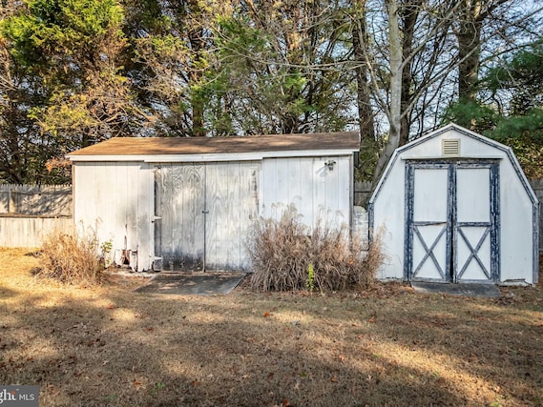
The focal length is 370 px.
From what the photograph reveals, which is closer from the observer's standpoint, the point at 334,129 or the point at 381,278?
the point at 381,278

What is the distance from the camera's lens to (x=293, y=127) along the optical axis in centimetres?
1125

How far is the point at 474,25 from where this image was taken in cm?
922

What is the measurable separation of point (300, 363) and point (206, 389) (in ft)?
2.73

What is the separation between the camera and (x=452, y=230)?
621 centimetres

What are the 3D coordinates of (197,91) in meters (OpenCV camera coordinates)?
(-2.05, -3.08, 10.32)

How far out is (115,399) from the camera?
2648 mm

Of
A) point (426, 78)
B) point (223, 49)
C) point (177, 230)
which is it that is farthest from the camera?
point (426, 78)

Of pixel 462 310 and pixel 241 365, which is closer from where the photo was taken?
pixel 241 365

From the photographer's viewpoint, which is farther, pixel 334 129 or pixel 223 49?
pixel 334 129

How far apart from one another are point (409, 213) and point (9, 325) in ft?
19.0

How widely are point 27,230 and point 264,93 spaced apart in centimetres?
715

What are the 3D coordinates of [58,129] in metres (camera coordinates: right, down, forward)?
(-6.17, -2.16, 10.92)

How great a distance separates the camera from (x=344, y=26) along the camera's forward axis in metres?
9.56

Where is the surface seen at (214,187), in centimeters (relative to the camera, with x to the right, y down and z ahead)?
(-107, -30, 703)

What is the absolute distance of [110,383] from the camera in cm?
287

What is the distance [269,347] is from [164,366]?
95cm

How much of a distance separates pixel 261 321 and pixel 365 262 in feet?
7.46

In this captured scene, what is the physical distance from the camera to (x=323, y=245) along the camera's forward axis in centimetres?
578

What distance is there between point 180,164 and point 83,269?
8.13 feet

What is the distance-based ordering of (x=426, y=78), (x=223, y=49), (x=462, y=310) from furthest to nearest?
1. (x=426, y=78)
2. (x=223, y=49)
3. (x=462, y=310)

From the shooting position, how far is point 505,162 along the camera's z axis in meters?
6.05

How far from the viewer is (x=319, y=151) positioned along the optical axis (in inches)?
259
